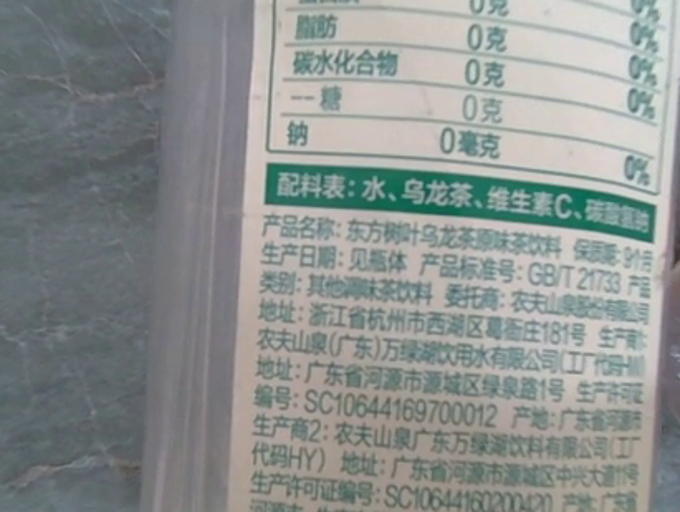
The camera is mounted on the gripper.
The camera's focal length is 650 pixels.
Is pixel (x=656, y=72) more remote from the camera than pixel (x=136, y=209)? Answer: Nope
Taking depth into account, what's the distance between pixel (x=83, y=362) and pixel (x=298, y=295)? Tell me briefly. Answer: Estimated: 10.2 cm.
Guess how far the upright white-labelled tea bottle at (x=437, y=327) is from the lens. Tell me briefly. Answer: Close to 5.5 cm.
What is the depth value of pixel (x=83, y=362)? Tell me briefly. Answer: About 14.2 cm from the camera.
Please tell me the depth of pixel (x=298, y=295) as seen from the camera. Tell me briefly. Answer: The camera is 5.6 cm from pixel (x=298, y=295).
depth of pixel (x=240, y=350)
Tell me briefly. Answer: 5.6 cm from the camera.
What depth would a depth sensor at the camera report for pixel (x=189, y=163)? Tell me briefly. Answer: Close to 6.1 cm.
